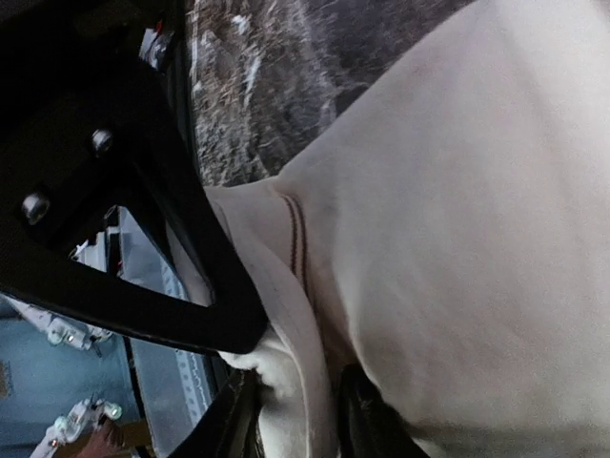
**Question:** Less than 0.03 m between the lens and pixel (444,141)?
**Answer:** no

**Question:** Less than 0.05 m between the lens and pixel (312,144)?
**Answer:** no

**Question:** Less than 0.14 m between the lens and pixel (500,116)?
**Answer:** yes

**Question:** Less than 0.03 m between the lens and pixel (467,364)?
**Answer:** no

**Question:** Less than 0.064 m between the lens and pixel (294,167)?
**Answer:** no

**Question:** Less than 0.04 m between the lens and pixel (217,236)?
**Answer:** no

